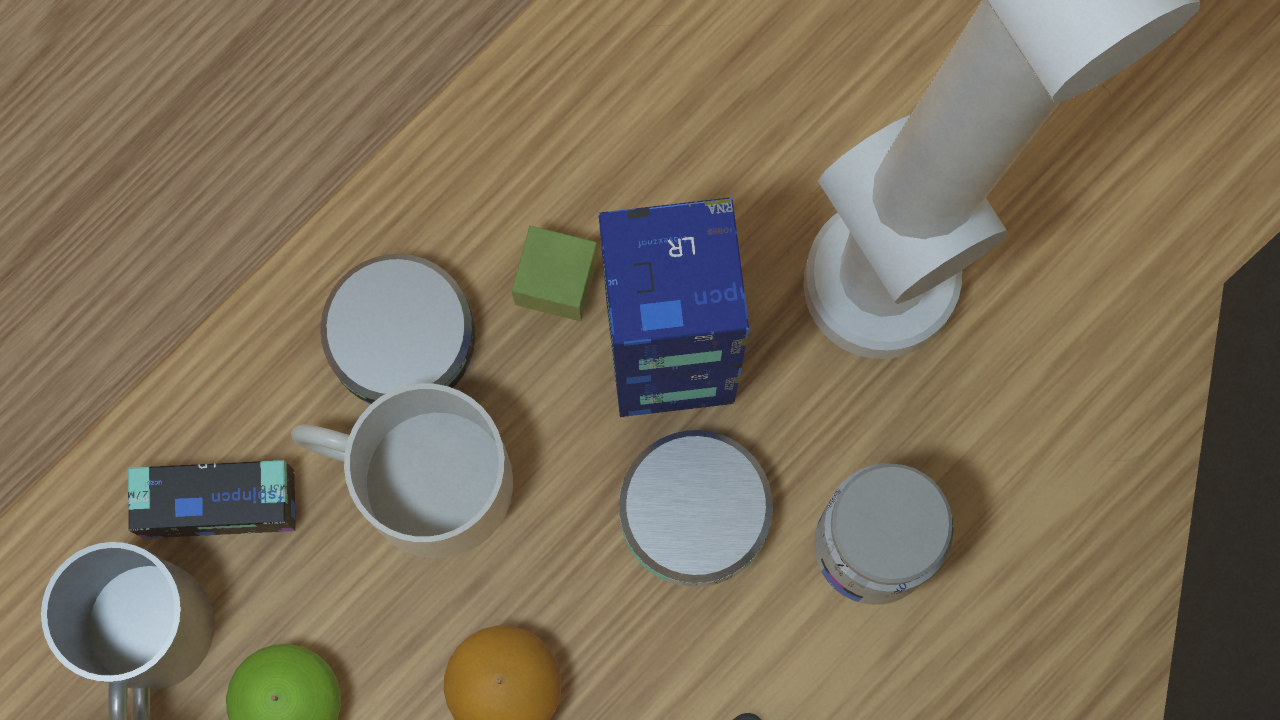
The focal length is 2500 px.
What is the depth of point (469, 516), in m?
1.409
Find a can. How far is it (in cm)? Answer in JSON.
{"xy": [397, 326], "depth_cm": 139.7}
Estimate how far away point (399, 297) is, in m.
1.400
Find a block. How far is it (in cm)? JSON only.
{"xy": [555, 273], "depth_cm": 139.8}
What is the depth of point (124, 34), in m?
2.248
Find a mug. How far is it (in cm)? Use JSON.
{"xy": [423, 468], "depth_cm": 141.4}
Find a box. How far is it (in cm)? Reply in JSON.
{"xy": [211, 499], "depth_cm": 137.4}
